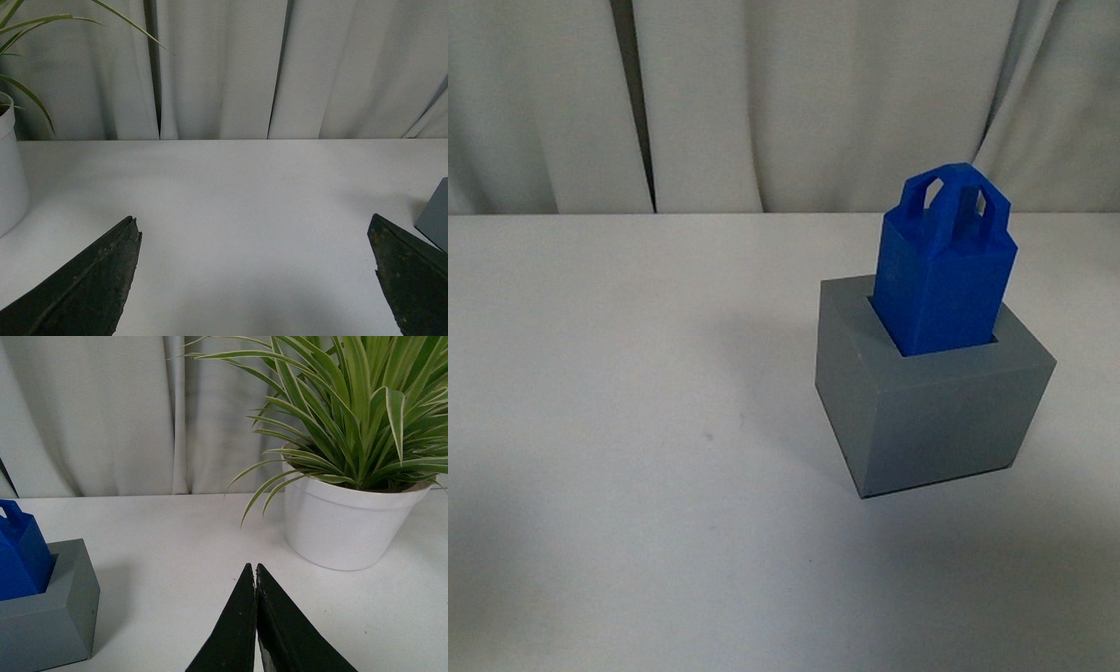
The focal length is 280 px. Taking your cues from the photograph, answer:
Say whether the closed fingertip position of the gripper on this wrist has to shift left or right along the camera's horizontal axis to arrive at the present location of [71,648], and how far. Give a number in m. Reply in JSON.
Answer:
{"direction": "left", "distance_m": 0.151}

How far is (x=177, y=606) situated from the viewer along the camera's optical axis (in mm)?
329

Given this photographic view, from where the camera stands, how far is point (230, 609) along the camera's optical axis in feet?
0.240

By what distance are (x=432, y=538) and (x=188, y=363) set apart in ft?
1.547

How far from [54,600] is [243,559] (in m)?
0.239

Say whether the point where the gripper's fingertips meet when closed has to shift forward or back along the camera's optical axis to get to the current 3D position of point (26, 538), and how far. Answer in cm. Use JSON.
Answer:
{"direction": "forward", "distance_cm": 12.6}

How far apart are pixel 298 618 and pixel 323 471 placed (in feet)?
0.974

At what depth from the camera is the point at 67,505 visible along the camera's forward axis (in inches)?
20.76

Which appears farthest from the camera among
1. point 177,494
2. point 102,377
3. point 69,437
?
point 177,494

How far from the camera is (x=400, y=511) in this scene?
31.1cm

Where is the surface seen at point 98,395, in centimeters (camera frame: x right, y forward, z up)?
(-19.6, 43.2, 17.4)

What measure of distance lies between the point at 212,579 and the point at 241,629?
12.14 inches

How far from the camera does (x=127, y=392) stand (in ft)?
1.396

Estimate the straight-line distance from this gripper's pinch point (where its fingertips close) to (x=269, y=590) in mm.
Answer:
20

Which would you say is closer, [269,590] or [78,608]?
[269,590]

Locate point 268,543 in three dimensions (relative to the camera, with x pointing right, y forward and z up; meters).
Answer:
(0.068, 0.430, -0.057)

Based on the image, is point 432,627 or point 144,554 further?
point 144,554

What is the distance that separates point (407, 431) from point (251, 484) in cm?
31.2

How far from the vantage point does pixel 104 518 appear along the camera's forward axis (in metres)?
0.487

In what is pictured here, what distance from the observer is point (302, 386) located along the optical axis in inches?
12.50

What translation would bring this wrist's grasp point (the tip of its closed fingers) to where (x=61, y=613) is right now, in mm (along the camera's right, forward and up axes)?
(-145, 131, -67)

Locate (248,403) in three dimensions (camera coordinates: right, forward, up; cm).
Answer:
(3.9, 45.5, 17.1)

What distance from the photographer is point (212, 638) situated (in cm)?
6.4

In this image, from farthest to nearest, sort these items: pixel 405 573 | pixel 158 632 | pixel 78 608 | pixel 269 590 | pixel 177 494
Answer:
pixel 177 494 → pixel 405 573 → pixel 158 632 → pixel 78 608 → pixel 269 590

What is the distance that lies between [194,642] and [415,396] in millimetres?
310

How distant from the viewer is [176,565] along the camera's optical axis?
390 millimetres

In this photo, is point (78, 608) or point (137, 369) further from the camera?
point (137, 369)
